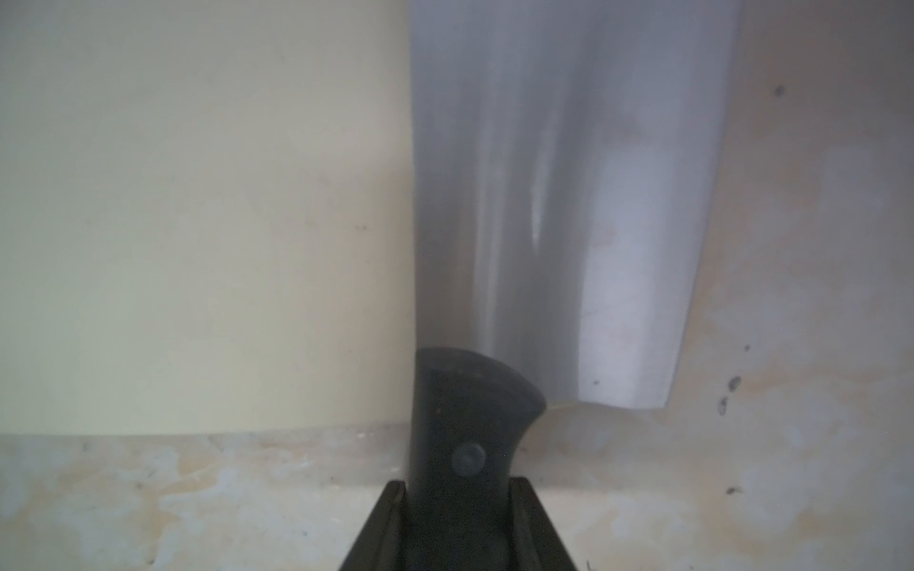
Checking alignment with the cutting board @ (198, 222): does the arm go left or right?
left
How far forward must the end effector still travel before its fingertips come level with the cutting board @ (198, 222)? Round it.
1 cm
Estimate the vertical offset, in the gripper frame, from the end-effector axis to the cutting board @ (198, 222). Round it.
up by 7 cm
